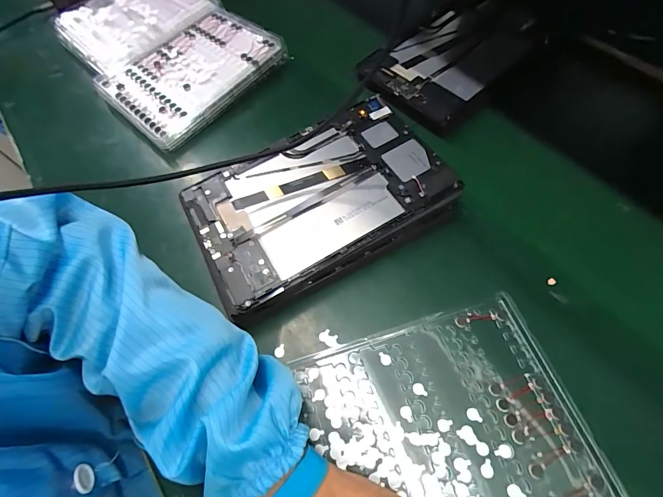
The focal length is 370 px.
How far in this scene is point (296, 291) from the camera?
1.090 feet

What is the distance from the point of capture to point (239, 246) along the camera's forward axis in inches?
13.18

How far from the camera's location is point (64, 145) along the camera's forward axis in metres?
0.476

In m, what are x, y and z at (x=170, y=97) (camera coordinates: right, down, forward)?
(-0.209, -0.195, 0.469)

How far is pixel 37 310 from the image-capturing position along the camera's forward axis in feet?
0.749

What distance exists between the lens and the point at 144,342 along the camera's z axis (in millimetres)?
232

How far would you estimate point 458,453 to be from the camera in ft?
0.943

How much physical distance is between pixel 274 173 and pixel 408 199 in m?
0.137

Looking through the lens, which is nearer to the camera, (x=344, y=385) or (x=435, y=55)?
(x=344, y=385)

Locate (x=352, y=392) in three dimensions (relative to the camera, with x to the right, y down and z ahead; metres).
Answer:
(0.018, 0.121, 0.314)

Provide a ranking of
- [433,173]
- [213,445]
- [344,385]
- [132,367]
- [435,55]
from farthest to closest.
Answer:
[435,55] → [433,173] → [344,385] → [132,367] → [213,445]

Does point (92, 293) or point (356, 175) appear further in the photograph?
point (356, 175)

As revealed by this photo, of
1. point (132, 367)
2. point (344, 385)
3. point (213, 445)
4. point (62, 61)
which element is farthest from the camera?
point (62, 61)

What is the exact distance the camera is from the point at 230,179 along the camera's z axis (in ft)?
1.232

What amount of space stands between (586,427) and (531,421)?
4.0cm

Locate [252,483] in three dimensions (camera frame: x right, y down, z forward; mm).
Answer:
(-47, 138, 218)

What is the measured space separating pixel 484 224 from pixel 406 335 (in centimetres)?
14.5

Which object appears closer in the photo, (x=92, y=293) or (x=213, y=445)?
(x=213, y=445)

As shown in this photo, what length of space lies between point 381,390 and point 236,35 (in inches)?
19.62

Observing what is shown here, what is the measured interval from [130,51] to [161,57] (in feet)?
0.206

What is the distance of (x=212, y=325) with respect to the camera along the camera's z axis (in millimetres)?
263

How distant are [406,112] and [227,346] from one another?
34.1 centimetres

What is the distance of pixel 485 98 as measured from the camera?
0.435 metres
